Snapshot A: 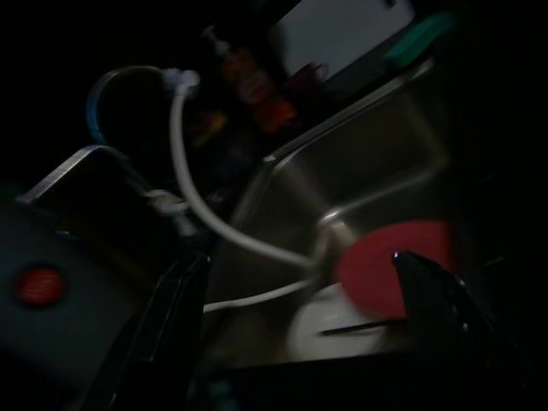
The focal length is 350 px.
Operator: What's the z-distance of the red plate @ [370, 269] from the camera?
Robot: About 528 millimeters.
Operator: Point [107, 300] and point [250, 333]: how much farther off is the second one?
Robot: About 124 millimeters.
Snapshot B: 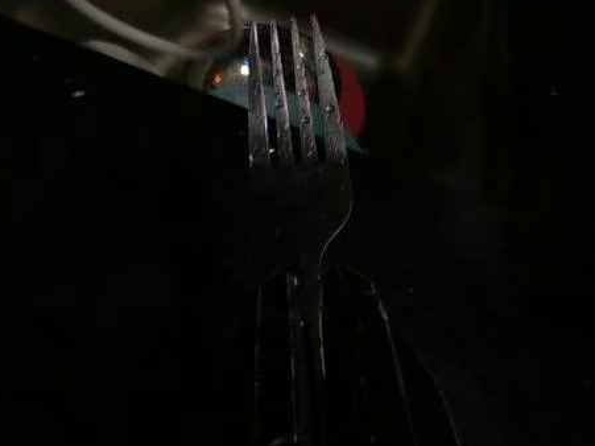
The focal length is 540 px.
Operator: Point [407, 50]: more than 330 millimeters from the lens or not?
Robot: Yes.
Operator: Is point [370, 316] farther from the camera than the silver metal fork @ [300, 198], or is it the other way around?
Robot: The silver metal fork @ [300, 198].
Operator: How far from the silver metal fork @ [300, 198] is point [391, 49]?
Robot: About 573 millimeters.
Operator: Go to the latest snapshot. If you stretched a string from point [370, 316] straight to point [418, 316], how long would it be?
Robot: About 112 millimeters.
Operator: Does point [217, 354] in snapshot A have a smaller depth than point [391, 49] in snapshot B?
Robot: Yes.
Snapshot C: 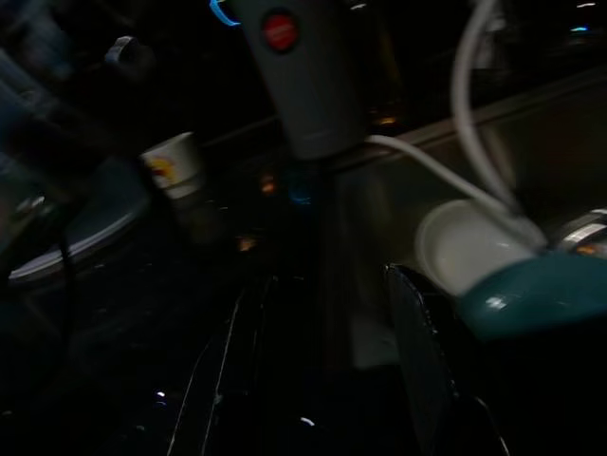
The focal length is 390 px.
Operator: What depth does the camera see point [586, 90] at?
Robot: About 417 millimeters.
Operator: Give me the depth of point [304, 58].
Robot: About 438 millimeters.
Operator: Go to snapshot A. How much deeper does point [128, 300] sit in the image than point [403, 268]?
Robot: About 302 millimeters.
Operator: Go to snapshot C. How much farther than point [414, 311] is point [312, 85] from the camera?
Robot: About 360 millimeters.
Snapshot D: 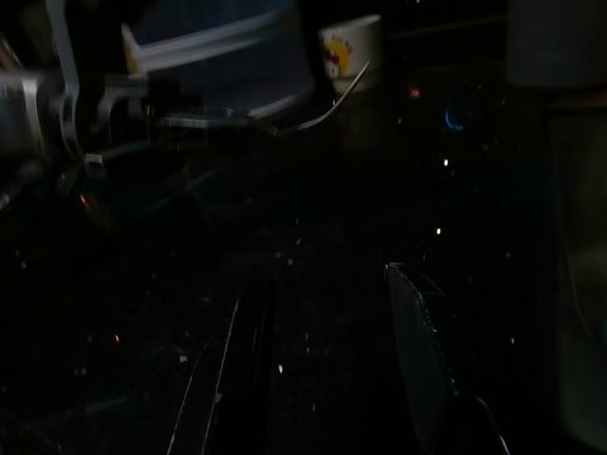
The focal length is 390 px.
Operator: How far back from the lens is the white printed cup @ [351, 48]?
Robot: About 530 millimeters.
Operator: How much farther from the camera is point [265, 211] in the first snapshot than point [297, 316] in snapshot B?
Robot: 566 millimeters.
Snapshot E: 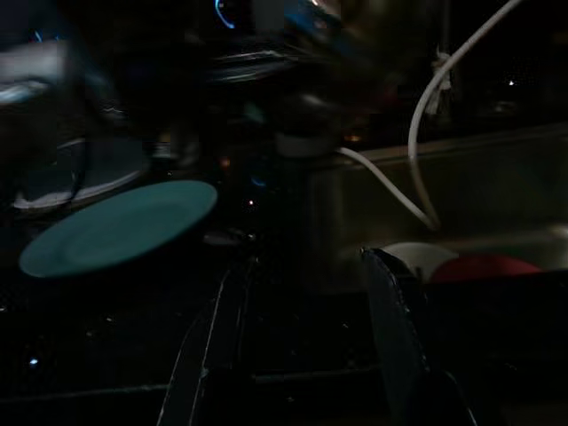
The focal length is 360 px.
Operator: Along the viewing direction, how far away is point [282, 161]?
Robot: About 575 millimeters.
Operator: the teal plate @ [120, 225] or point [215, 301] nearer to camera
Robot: Point [215, 301].
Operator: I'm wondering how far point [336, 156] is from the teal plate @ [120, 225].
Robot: About 334 millimeters.
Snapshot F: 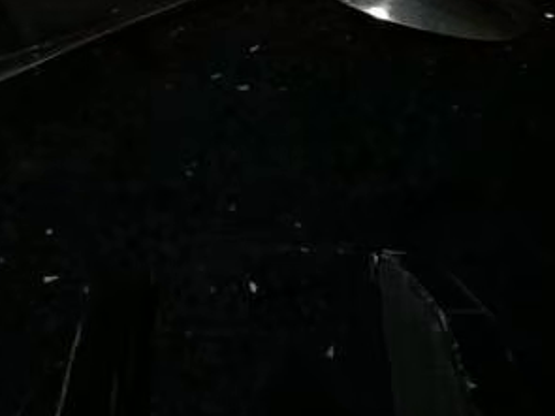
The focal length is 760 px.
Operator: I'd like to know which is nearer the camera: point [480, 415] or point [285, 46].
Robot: Point [480, 415].
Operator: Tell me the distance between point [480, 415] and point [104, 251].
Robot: About 120 millimeters.
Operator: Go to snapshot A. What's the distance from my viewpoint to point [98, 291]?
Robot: About 379 millimeters.
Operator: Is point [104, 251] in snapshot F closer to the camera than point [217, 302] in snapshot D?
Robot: Yes.
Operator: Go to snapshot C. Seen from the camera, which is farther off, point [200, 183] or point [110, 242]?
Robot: Point [200, 183].
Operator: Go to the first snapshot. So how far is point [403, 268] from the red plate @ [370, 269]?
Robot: About 442 millimeters.
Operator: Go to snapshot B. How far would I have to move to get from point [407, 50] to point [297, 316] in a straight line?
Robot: About 607 millimeters.
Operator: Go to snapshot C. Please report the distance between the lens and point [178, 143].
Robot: About 539 millimeters.
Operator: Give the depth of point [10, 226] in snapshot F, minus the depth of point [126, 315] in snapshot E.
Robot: -74 millimeters.
